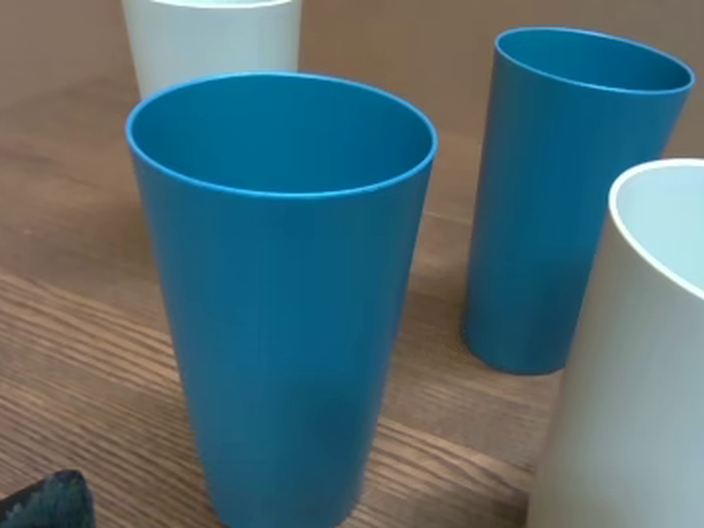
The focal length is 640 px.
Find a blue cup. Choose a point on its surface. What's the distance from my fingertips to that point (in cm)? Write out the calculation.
Where the fingertips would meet: at (405, 504), depth ≈ 9.5 cm
Blue cup: at (284, 157), depth ≈ 23.6 cm
Forward = object depth - fingertip depth = 23.6 - 9.5 = 14.1 cm
Right of the fingertips ≈ -4.6 cm
Down from the fingertips ≈ -7.9 cm
Straight-line distance = sqrt(forward^2 + right^2 + down^2) = sqrt(14.1^2 + (-4.6)^2 + (-7.9)^2) = 16.8 cm
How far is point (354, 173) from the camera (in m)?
0.232
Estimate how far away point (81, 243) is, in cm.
40.9
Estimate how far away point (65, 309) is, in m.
0.356
